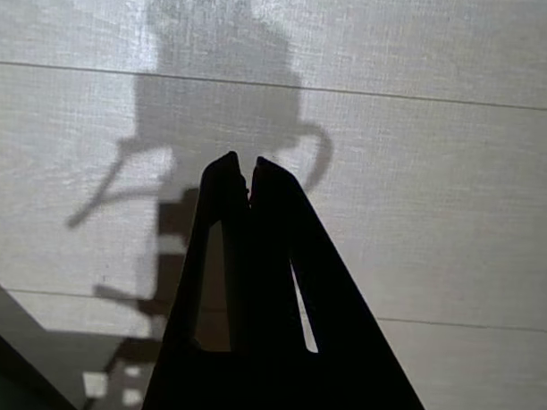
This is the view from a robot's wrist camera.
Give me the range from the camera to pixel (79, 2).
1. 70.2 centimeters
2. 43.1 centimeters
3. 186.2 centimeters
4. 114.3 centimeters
2

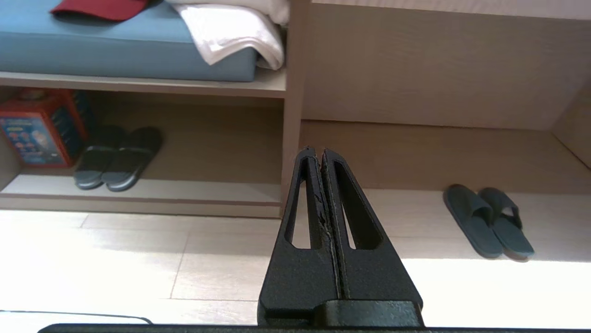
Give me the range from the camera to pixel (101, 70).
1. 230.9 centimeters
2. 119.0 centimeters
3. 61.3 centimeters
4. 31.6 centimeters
3

